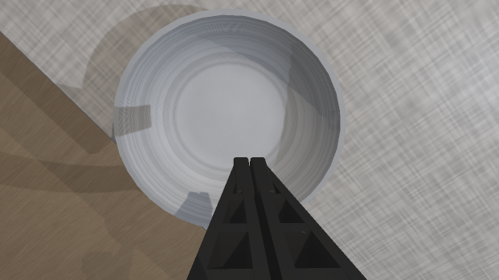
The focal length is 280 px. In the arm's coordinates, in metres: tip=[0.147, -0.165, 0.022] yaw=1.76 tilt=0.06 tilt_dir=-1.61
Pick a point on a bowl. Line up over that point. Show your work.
Bowl: pixel (227, 110)
Spot straight below the gripper: (246, 122)
Error right in the image ≈ -0.013 m
Error up in the image ≈ 0.009 m
Image right, in the arm's axes = (cos(yaw), sin(yaw)) = (cos(1.76), sin(1.76)) = (-0.188, 0.982)
Image up, in the arm's axes = (-sin(yaw), cos(yaw)) = (-0.982, -0.188)
Move = error right × image right + error up × image up = -0.013 × (-0.188, 0.982) + 0.009 × (-0.982, -0.188) = (-0.006, -0.014) m
New position = tip + move = (0.147, -0.165) + (-0.006, -0.014) = (0.141, -0.179) m
Length of the move = √((-0.006)² + (-0.014)²) = 0.015 m
Already lined up (within 0.02 m)? 0.015 < 0.02, so yes
